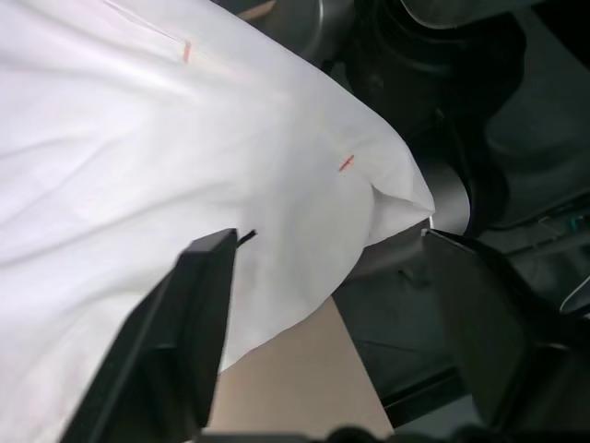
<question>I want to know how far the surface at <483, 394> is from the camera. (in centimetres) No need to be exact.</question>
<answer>8</answer>
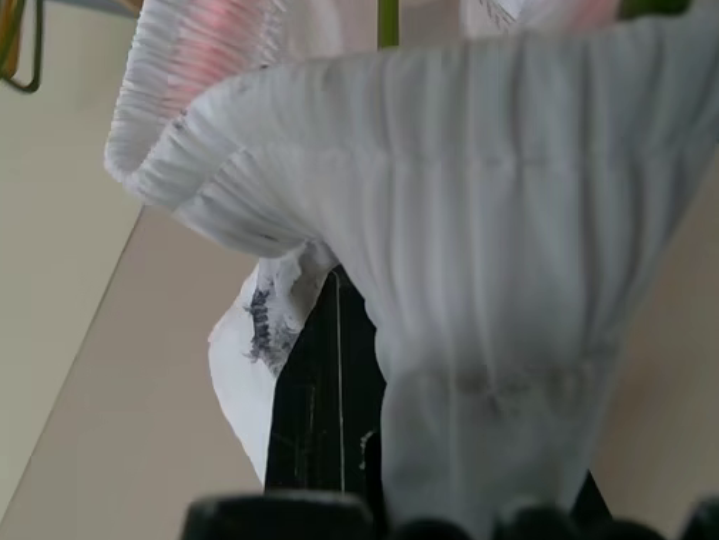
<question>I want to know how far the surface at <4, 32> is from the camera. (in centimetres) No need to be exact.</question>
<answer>27</answer>
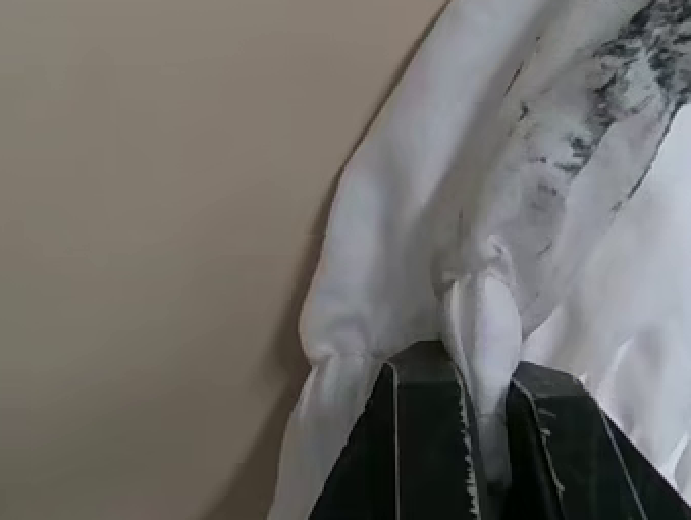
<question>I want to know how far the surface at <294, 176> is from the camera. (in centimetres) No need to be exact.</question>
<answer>11</answer>
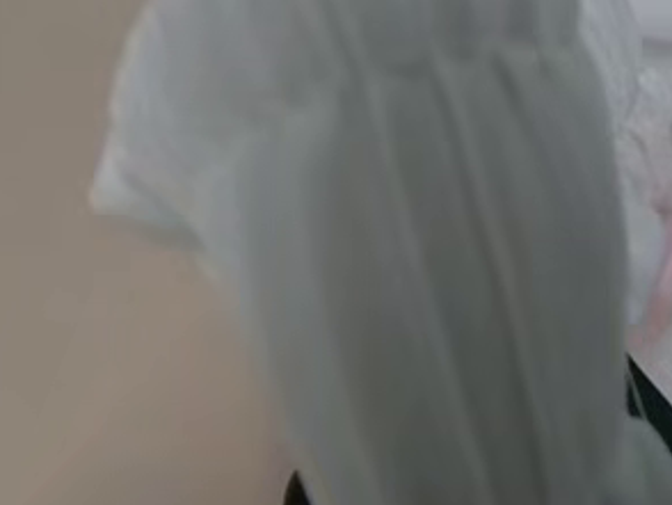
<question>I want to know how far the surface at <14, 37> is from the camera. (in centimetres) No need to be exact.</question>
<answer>32</answer>
